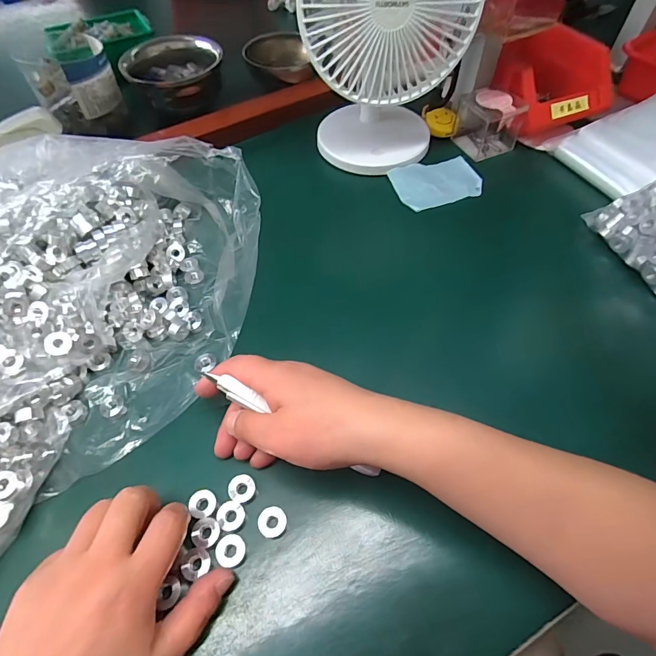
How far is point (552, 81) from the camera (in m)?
0.46
